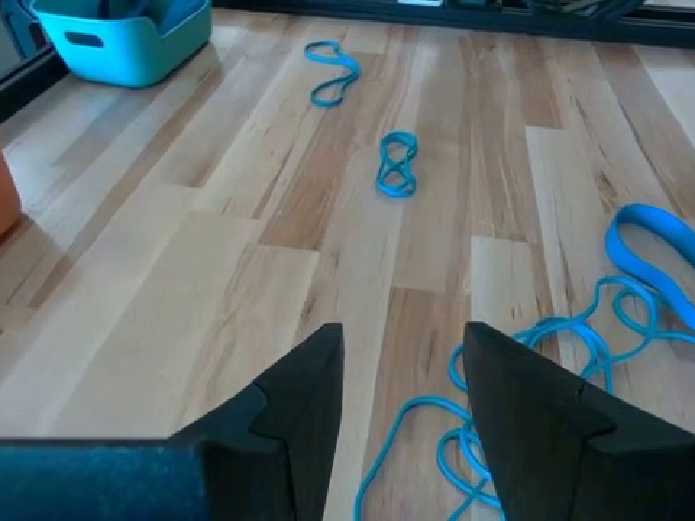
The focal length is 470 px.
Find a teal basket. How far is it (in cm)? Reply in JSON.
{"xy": [118, 51], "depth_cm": 37.3}
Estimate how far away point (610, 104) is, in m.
0.410
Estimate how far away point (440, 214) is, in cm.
30.1
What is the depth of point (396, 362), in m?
0.224
